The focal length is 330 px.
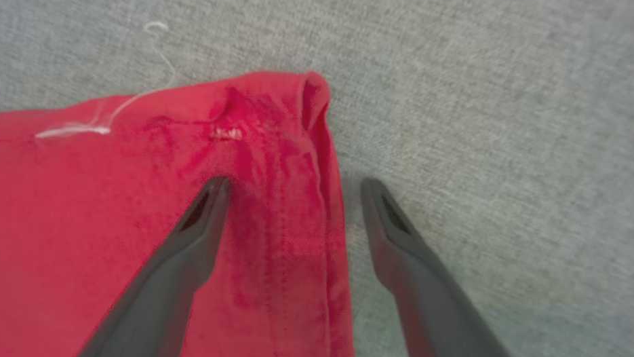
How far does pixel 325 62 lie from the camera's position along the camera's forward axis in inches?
3.60

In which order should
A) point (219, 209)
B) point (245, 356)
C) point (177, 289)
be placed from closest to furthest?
1. point (177, 289)
2. point (219, 209)
3. point (245, 356)

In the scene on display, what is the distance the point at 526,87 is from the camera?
3.52 inches

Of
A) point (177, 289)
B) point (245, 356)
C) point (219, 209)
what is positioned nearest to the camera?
point (177, 289)

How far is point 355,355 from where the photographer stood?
11.2 centimetres

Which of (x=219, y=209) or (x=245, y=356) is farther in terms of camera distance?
(x=245, y=356)

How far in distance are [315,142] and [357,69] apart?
23 mm

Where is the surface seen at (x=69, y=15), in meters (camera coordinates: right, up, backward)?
(-0.079, 0.052, -0.094)

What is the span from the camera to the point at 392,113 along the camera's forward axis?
9.3 cm

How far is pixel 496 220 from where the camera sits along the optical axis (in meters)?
0.097

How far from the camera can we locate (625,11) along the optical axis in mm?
84

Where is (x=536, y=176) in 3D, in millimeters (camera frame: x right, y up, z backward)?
(58, 1, -94)

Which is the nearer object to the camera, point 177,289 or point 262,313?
point 177,289

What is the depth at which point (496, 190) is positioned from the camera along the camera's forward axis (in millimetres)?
96

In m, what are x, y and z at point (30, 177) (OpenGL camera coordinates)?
(-0.102, 0.000, -0.107)

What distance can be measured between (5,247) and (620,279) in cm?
20.3

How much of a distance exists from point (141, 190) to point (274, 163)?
0.046 m

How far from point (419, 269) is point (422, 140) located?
0.036m

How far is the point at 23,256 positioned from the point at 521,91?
6.84 inches

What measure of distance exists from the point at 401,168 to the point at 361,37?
3.8 centimetres

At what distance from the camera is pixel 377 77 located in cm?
9.1

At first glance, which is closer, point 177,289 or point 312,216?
point 177,289

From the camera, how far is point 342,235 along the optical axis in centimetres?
10.2
